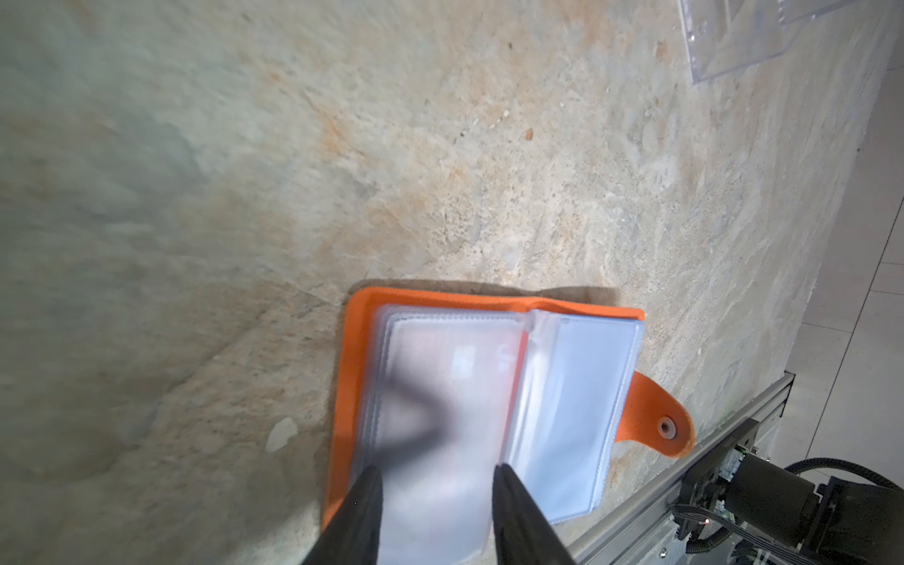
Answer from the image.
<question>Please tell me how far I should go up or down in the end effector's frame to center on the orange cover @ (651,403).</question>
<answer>Down 1.1 inches.</answer>
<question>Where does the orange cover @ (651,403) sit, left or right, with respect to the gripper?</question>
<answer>Right.</answer>
